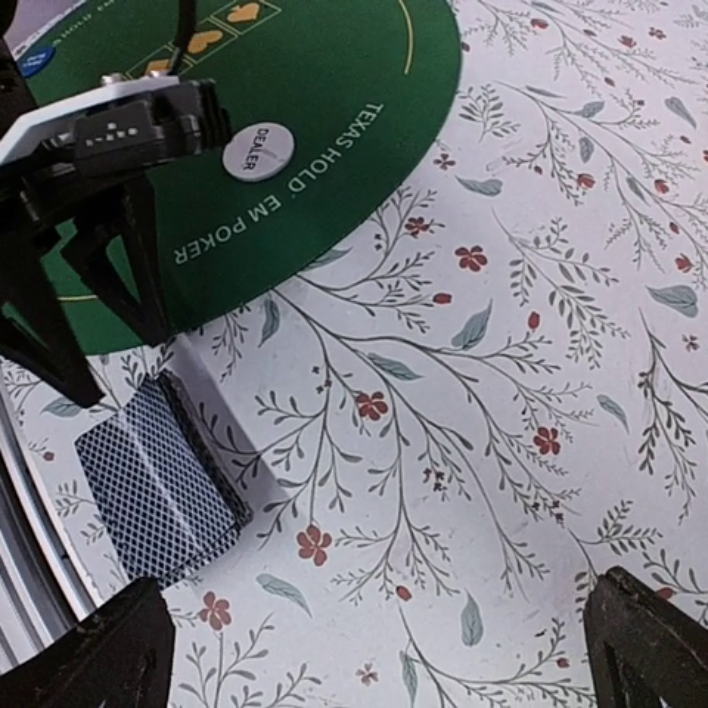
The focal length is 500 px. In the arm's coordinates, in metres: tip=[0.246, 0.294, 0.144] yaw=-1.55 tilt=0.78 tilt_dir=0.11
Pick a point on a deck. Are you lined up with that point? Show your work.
Deck: at (157, 480)
Going straight down, the gripper lands at: (405, 559)
Offset right in the picture ~ -0.111 m
Offset up in the picture ~ 0.034 m
Picture right, in the arm's axes = (cos(yaw), sin(yaw)) = (cos(-1.55), sin(-1.55)) = (0.021, -1.000)
Picture up, in the arm's axes = (-sin(yaw), cos(yaw)) = (1.000, 0.021)
Move = offset right * picture right + offset up * picture up = -0.111 * (0.021, -1.000) + 0.034 * (1.000, 0.021) = (0.032, 0.112) m
Goal = tip + move = (0.246, 0.294) + (0.032, 0.112) = (0.278, 0.406) m
Distance to move = sqrt(0.032**2 + 0.112**2) = 0.116 m
Lined up (within 0.02 m)? 0.116 >= 0.02, so no
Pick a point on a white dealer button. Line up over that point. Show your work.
White dealer button: at (260, 148)
Going straight down, the gripper lands at: (405, 559)
Offset right in the picture ~ -0.081 m
Offset up in the picture ~ 0.240 m
Picture right, in the arm's axes = (cos(yaw), sin(yaw)) = (cos(-1.55), sin(-1.55)) = (0.021, -1.000)
Picture up, in the arm's axes = (-sin(yaw), cos(yaw)) = (1.000, 0.021)
Move = offset right * picture right + offset up * picture up = -0.081 * (0.021, -1.000) + 0.240 * (1.000, 0.021) = (0.238, 0.086) m
Goal = tip + move = (0.246, 0.294) + (0.238, 0.086) = (0.484, 0.380) m
Distance to move = sqrt(0.238**2 + 0.086**2) = 0.253 m
Lined up to begin with (within 0.02 m)? 0.253 >= 0.02, so no
